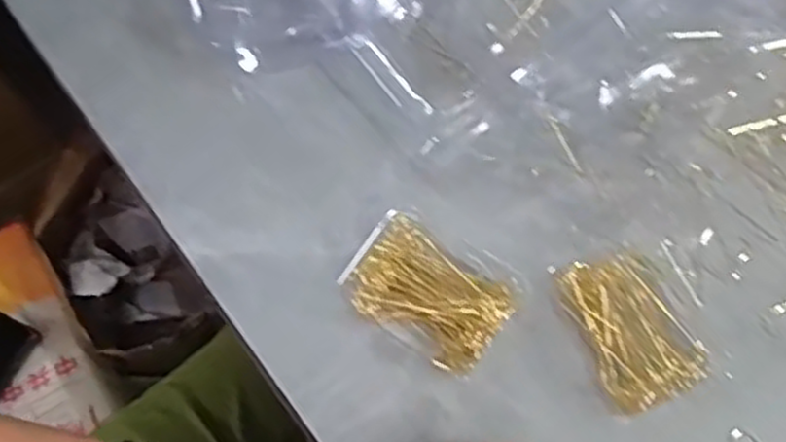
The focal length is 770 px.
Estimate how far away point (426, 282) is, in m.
0.36
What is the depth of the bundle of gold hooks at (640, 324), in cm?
35.9
